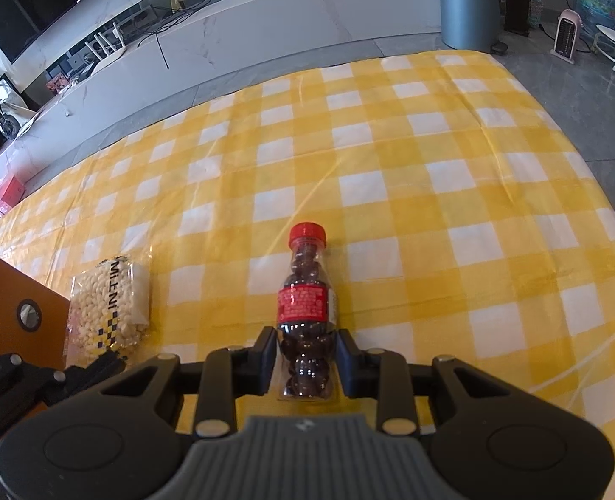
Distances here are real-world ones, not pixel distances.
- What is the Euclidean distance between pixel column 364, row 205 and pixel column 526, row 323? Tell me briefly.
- It's about 0.126m.
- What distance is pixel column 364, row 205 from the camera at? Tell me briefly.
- Pixel column 364, row 205 sits about 0.205m away.
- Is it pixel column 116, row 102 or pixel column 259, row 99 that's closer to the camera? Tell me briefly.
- Going with pixel column 259, row 99.
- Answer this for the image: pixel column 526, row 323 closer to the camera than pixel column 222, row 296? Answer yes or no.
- Yes.
